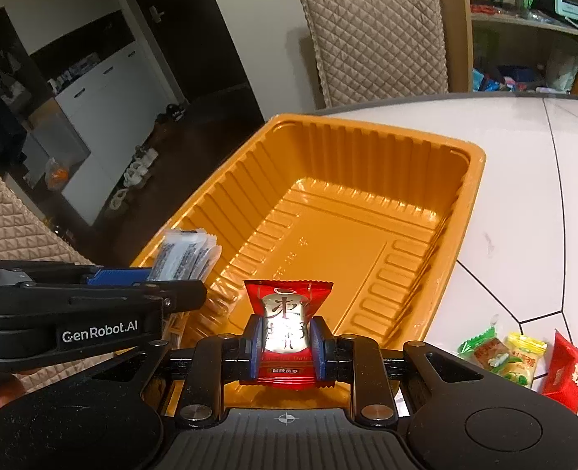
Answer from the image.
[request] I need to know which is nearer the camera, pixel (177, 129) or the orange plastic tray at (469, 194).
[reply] That's the orange plastic tray at (469, 194).
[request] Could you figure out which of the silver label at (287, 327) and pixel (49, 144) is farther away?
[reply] Pixel (49, 144), I'd say.
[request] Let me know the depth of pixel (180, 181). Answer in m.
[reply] Approximately 1.86m.
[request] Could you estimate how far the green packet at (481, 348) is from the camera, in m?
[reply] Its depth is about 0.16m.
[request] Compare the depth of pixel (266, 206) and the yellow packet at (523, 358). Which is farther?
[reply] It would be pixel (266, 206).
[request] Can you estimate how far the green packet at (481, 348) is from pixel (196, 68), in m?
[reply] I'd say 2.99m.
